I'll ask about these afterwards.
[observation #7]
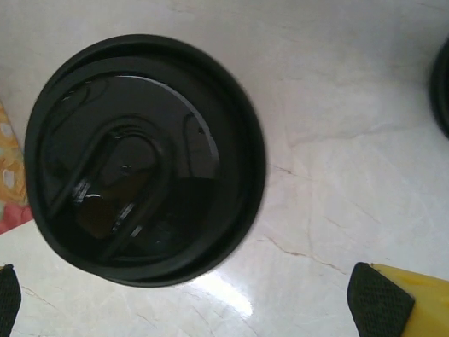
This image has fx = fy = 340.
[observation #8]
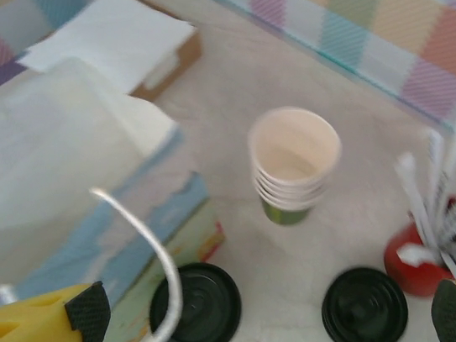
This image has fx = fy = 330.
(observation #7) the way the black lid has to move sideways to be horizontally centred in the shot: right.
